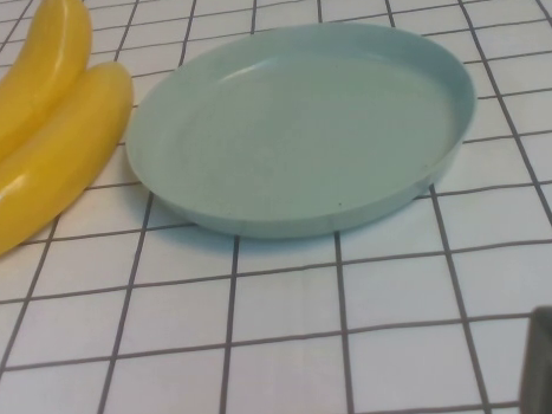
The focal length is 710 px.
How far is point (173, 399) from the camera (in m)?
0.278
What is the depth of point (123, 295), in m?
0.325
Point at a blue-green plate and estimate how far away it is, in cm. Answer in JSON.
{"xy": [300, 131], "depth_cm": 40.0}
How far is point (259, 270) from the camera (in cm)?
32.5
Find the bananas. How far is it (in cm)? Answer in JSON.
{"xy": [40, 167], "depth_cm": 35.3}
